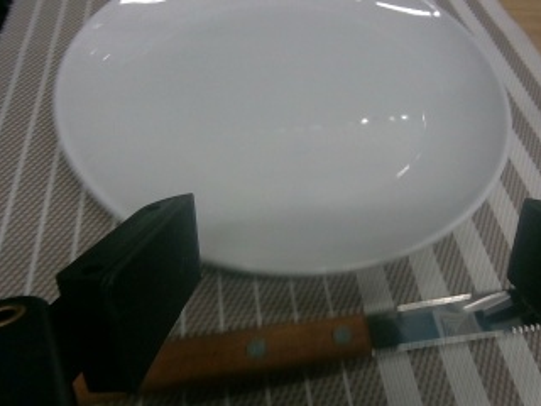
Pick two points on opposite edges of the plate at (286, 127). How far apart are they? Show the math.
Physical size: about 18.2 cm
Edge pixels: (58, 137), (508, 137)
Size in pixels = 508 - 58 = 450 px
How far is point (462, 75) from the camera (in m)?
0.191
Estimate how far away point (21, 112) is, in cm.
16.5
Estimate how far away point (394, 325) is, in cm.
12.9
